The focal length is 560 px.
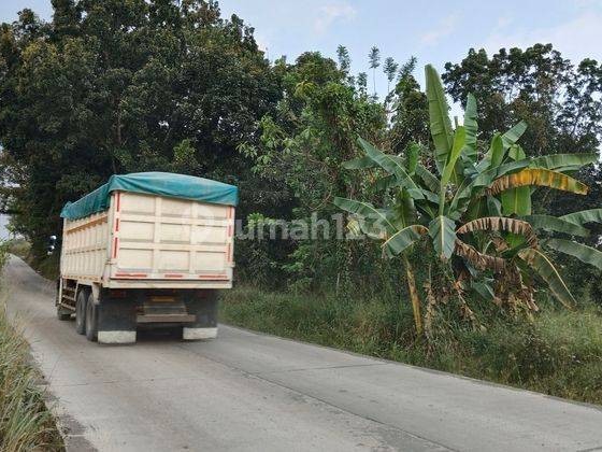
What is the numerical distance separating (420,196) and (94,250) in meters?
6.57

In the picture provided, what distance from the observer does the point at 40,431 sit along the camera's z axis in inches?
183

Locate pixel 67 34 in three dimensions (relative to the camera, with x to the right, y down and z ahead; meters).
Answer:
(-9.53, -7.77, 22.48)

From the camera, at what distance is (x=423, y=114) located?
13685 millimetres

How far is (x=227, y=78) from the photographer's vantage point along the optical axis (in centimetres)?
2038

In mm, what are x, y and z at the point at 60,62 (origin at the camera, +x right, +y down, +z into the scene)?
(-8587, -5819, 19712)

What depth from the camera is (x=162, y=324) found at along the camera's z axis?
437 inches

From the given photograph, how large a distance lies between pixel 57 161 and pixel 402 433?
68.7 ft

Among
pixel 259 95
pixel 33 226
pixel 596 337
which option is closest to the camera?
pixel 596 337

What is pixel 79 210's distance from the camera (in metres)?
12.8

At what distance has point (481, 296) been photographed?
10.2 m

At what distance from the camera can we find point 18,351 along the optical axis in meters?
5.52

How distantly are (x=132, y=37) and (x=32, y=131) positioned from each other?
5947 millimetres

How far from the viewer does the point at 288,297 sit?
15075 mm

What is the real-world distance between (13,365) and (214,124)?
55.8 feet

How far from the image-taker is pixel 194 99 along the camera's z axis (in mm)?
20917

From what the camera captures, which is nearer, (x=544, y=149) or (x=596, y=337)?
(x=596, y=337)

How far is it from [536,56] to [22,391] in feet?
73.9

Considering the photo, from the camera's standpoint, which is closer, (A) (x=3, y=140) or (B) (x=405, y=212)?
(B) (x=405, y=212)

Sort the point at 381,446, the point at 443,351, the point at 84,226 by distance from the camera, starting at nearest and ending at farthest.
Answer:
the point at 381,446 → the point at 443,351 → the point at 84,226

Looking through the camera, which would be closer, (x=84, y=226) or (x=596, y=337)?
(x=596, y=337)

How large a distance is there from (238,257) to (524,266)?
11713 millimetres

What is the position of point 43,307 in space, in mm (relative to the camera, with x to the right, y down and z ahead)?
(-8928, 2815, 19107)
